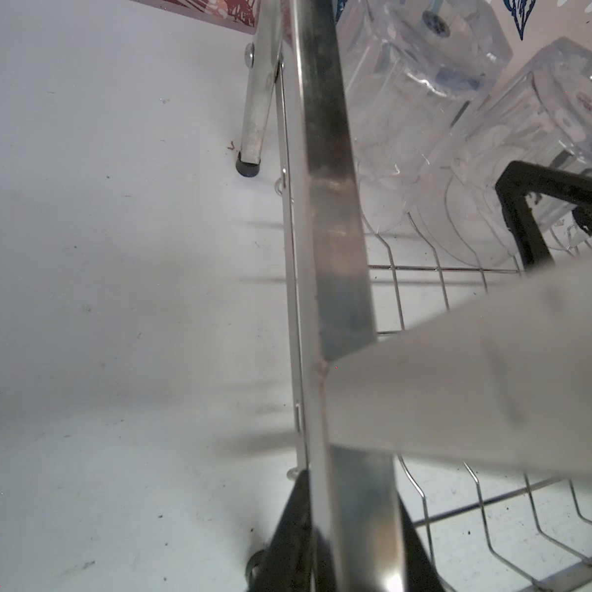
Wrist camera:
Counting only the direction the gripper points, the dish rack @ (521,529) is ahead of the jaw tips by 7.3 cm.
From the hand camera's perspective, the dish rack @ (521,529) is offset from the gripper centerline by 15.5 cm down.
The horizontal offset in the image from the tool tip to the dish rack @ (521,529) is 12.7 cm to the right.
